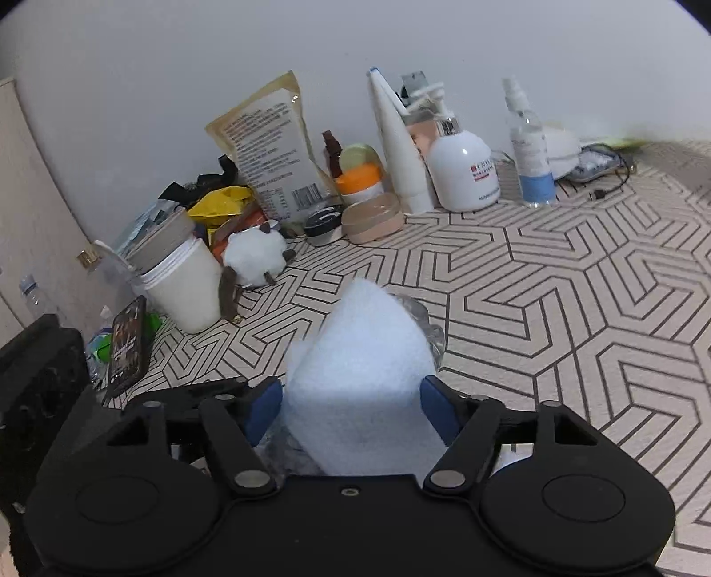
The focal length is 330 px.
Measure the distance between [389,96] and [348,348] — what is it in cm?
29.3

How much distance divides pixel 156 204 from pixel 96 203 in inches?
16.84

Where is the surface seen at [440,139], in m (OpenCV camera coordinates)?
(0.097, -0.179, 0.307)

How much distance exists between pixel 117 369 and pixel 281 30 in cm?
56.7

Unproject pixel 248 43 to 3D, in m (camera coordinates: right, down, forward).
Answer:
(-0.165, -0.441, 0.397)

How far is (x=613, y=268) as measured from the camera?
18.6 centimetres

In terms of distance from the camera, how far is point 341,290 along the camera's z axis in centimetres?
31.6

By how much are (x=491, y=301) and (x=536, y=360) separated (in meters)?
0.062

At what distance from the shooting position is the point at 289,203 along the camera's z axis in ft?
1.439

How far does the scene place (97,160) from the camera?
2.054 feet

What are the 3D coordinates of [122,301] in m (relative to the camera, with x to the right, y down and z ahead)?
(-0.411, -0.014, 0.500)

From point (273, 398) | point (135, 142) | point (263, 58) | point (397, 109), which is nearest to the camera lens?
point (273, 398)

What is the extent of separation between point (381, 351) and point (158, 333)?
43.4 centimetres

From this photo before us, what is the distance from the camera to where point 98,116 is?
0.536 metres

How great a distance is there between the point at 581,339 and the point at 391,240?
0.765 ft

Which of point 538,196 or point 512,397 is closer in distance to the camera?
point 512,397

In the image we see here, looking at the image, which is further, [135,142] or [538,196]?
[135,142]

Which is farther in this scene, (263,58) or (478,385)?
(263,58)

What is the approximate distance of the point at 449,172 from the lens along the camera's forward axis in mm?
309

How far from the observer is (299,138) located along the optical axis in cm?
37.9

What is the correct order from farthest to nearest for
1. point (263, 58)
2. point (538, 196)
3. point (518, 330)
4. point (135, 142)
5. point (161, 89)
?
1. point (135, 142)
2. point (161, 89)
3. point (263, 58)
4. point (538, 196)
5. point (518, 330)

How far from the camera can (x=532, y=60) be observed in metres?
0.312

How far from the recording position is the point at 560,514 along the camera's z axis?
0.040m
